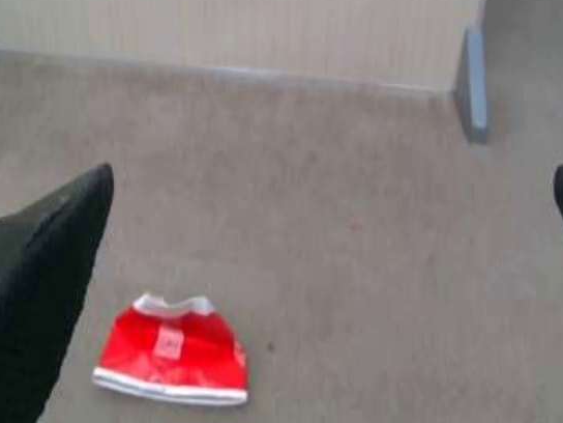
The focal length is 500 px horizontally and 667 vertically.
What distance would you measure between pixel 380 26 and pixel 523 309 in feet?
1.634

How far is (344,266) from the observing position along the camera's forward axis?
67.8 centimetres

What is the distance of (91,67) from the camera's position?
1.022 meters

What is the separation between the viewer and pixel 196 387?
54.0 cm

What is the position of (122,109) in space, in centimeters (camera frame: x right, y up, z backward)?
(-28.5, 13.8, -91.9)

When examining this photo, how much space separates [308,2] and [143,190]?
417 mm

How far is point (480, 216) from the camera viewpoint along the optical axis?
758 millimetres

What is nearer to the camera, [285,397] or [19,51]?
[285,397]

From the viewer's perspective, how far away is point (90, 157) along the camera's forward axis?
0.830m

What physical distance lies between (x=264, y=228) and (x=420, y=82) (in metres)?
0.467

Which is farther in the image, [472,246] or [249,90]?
[249,90]

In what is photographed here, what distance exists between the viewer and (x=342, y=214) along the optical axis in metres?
0.752

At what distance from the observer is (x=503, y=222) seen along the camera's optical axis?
0.747 metres

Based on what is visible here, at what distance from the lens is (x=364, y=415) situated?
1.749 ft

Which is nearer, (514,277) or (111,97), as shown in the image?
(514,277)

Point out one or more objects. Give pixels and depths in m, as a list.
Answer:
- wrapper (173, 350): 0.553 m

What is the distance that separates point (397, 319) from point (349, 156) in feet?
0.942

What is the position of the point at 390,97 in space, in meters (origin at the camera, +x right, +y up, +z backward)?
(0.212, 0.166, -0.986)
